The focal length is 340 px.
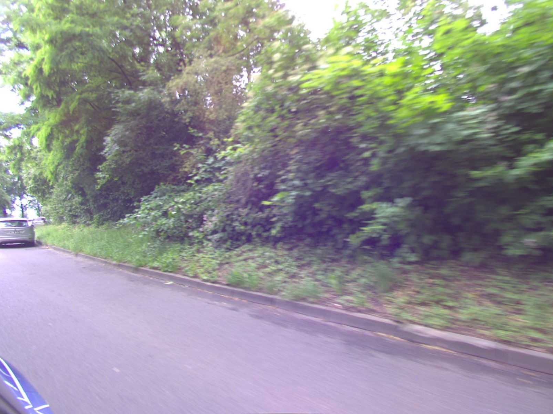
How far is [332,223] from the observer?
6838 mm

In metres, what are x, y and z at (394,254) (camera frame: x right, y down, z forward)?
(1.89, 0.74, 5.48)

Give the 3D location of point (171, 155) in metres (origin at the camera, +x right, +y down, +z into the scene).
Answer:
(-3.74, -1.80, 12.39)

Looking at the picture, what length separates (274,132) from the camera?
707cm

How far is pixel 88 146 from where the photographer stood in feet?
50.7

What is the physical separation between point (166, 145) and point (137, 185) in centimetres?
188

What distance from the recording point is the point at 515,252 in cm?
448

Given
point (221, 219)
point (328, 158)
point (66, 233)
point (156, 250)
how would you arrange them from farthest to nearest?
point (66, 233) > point (156, 250) > point (221, 219) > point (328, 158)

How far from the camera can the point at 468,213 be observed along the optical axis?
4874 mm

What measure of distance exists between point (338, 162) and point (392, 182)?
6.70ft

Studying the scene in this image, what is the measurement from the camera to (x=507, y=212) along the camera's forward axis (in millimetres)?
4504

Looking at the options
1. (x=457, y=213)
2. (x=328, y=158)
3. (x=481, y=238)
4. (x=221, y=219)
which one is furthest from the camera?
(x=221, y=219)

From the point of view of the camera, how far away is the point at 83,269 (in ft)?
31.1

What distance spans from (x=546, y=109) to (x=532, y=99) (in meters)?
0.28

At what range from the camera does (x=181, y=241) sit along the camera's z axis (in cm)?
956

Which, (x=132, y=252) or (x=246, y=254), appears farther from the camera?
(x=132, y=252)

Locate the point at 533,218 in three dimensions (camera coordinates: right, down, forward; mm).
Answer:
(3553, 153, 4671)

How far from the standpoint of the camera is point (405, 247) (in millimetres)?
5541

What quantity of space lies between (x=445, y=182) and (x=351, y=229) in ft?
5.75

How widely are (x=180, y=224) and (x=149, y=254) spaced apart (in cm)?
115

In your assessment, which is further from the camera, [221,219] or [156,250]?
[156,250]

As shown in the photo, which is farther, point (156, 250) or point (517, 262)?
point (156, 250)

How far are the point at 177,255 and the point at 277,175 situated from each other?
114 inches
